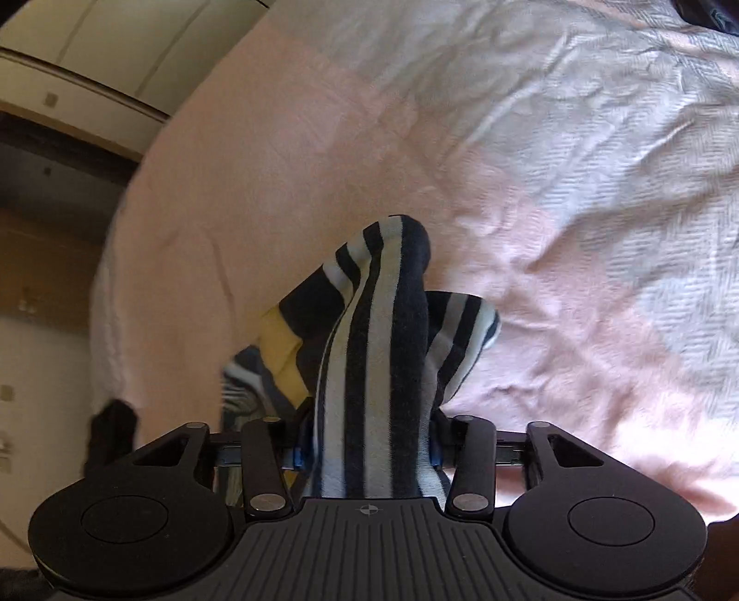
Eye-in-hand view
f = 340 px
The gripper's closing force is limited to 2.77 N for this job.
Now determine: the point at (451, 131) or the pink bedspread at (554, 162), which is farther from the camera? Use a full sentence.
For the point at (451, 131) versus the pink bedspread at (554, 162), the deeper object is the point at (451, 131).

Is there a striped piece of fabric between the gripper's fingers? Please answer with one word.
Yes

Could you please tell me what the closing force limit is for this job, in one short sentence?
The closing force is limited to 2.77 N.

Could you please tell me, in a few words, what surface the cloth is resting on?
A pink and white bedspread

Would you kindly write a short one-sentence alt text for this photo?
A black gripper holds a dark and light striped cloth with a patch of yellow over a pink and white bedspread.

